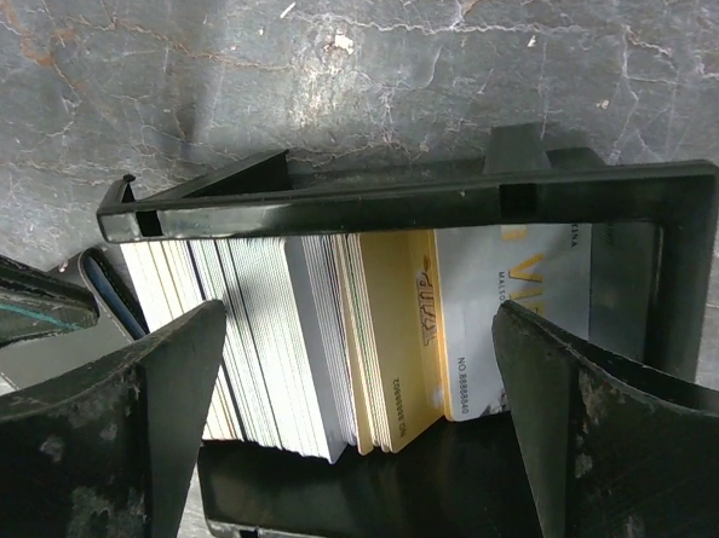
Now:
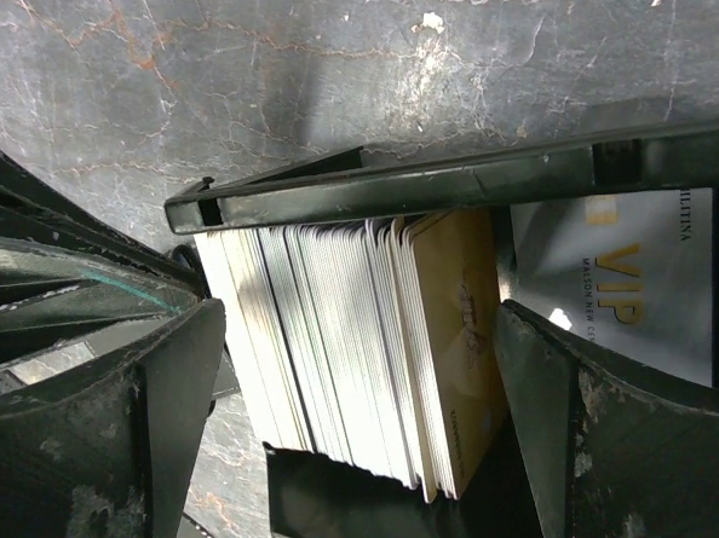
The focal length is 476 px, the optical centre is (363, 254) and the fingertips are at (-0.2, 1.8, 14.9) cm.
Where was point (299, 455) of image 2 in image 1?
[228, 444]
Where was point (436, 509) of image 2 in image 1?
[370, 472]
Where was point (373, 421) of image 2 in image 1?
[304, 410]
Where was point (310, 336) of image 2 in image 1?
[243, 341]
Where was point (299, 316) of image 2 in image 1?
[232, 324]
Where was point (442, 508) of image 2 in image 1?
[376, 473]
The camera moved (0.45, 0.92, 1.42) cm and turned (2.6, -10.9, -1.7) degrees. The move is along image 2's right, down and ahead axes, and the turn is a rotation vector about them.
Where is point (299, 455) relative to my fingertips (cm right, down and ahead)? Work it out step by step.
Same point in image 1: (228, 444)
Lens distortion: small
Without the rotation = (228, 444) rotated by (-2.6, 10.9, 1.7) degrees = (315, 459)
Parallax in x = 315 - 299 = 16 px
Pixels from centre = 315 - 363 = -48 px
Depth = (focal length * move right - pixels from centre * move ahead) / parallax = (476 * 0.45 - (-48) * 1.42) / 16 = (214.2 - (-68.16)) / 16 = 282.36 / 16 = 17.6 cm
Right of the camera = (x - centre x) * depth / focal length = (299 - 363) * 17.6 / 476 = -2.4 cm
Down from the camera = (y - centre y) * depth / focal length = (455 - 254) * 17.6 / 476 = 7.4 cm
From the fingertips = (right, down, depth) - fingertips = (-2.4, 7.4, 17.6) - (-0.2, 1.8, 14.9) = (-2.2, 5.6, 2.7) cm
Is that point where the fingertips would close? no
